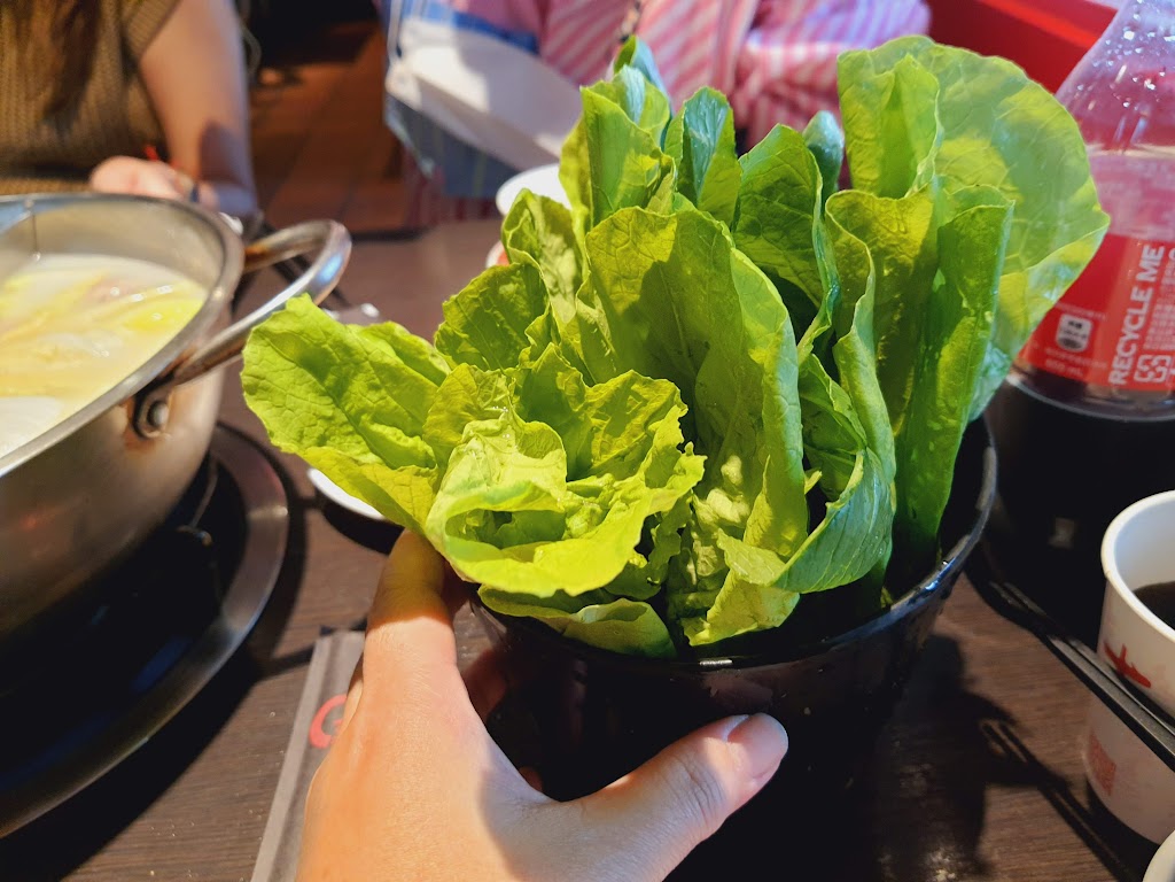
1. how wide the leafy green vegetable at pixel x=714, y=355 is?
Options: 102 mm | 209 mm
209 mm
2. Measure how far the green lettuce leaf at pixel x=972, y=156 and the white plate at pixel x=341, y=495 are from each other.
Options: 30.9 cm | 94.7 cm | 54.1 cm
30.9 cm
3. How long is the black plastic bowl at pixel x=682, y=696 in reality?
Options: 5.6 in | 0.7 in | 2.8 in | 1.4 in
5.6 in
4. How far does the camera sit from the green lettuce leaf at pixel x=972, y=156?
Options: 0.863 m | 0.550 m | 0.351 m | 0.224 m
0.351 m
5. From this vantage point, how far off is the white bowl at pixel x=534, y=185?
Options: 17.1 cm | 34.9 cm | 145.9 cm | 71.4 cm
71.4 cm
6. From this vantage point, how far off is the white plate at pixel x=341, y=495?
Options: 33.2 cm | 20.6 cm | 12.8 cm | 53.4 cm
53.4 cm
